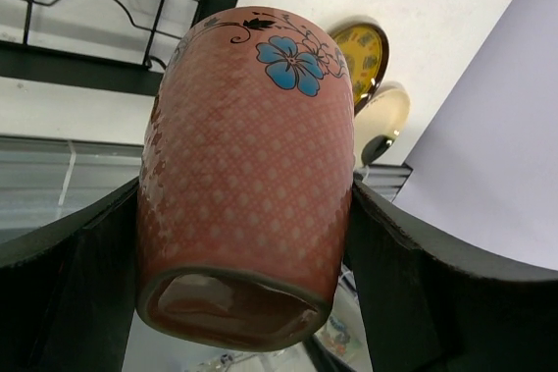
1. Taking the yellow plate at x=361, y=40 as the reference, is the mug farther or closer from the camera's point of view?
1: closer
2: farther
1
2. Left or right: which way does the yellow plate at x=361, y=40 travel to reach the mug in this shot?
1: right
2: left
2
3. In terms of width, is the mug smaller than 10 centimeters?
1: No
2: Yes
2
4. To get to the mug, does the yellow plate at x=361, y=40 need to travel up or down in the frame?
1: down
2: up
1
